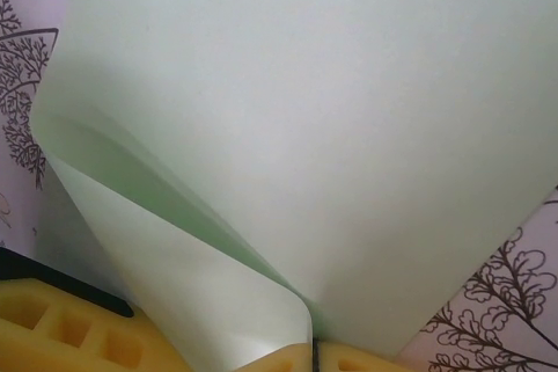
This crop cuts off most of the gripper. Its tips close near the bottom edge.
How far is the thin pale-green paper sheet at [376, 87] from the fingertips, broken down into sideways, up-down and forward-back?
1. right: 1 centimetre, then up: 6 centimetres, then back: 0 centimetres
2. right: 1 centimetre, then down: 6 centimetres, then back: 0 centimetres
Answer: 1. right: 1 centimetre, then up: 6 centimetres, then back: 0 centimetres
